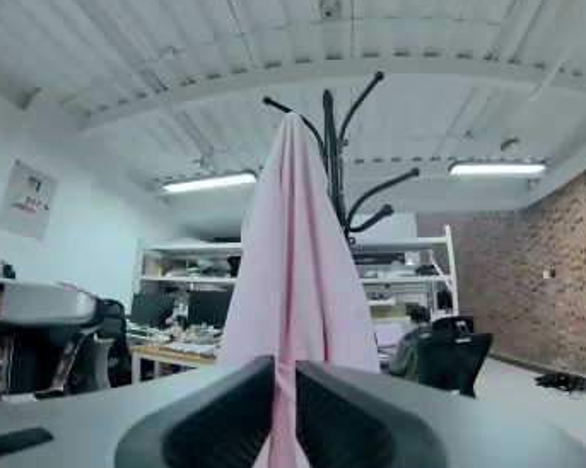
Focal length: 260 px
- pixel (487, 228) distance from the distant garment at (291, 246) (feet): 17
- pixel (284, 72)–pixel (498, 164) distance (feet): 7
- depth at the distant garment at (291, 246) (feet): 1
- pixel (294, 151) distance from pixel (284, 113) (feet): 7
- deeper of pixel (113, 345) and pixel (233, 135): pixel (233, 135)
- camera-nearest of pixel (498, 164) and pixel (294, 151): pixel (294, 151)
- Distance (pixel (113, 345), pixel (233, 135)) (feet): 8
